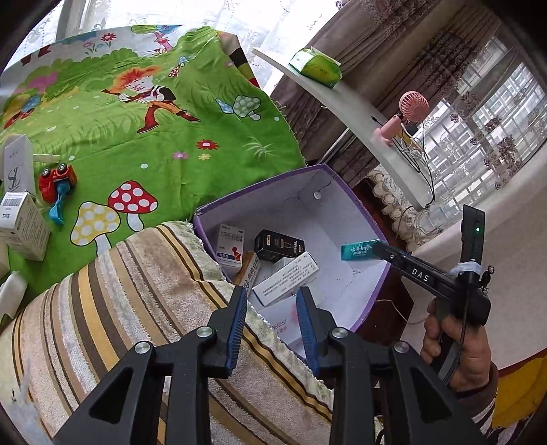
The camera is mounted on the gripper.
Determine the distance from the point at (282, 92) to the point at (352, 343). (in mm) Leave out the unit. 1043
Give me the range from the camera to the point at (282, 92). (in mm) Leave out the unit. 826
What distance is the point at (104, 274) from the camera at (mm)? Leave out the unit. 115
